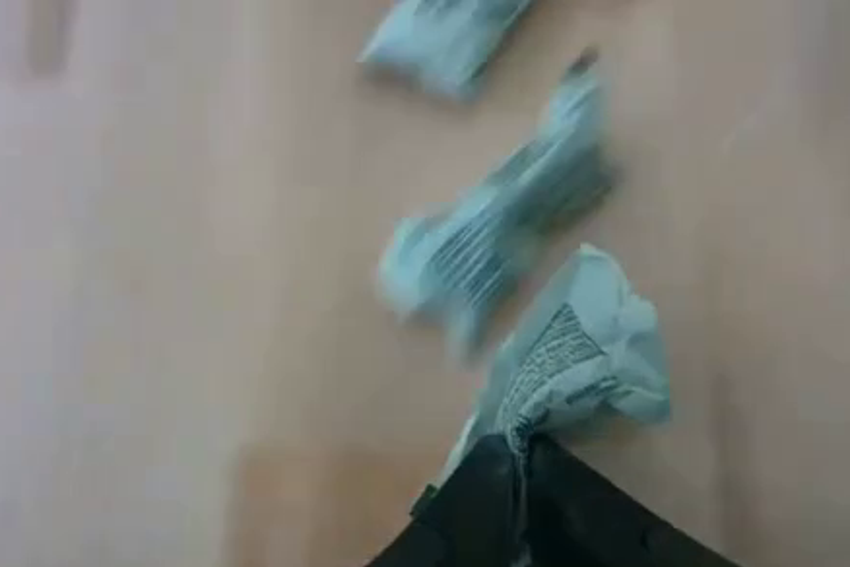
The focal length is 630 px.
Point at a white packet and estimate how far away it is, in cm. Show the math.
Pixel: (458, 259)
Edges: (409, 318), (600, 96)
Size in the image = sqrt((600 - 409)^2 + (318 - 96)^2) = 293 px
True size: about 5.2 cm
Depth = focal length * true size / size in the image = 630 * 5.2 / 293 = 11.2 cm
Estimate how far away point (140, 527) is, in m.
0.113
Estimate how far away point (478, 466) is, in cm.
9.2
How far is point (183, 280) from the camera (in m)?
0.122
